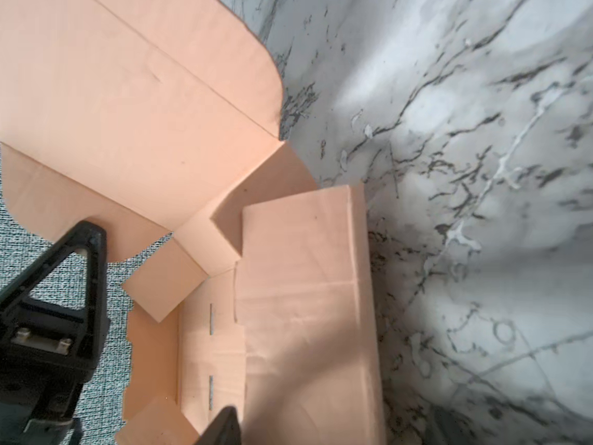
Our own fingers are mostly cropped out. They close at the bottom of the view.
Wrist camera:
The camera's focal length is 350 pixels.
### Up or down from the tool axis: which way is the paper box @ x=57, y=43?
up

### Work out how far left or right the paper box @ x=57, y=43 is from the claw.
8.6 centimeters left

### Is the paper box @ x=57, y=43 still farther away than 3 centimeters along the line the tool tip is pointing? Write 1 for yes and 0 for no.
1

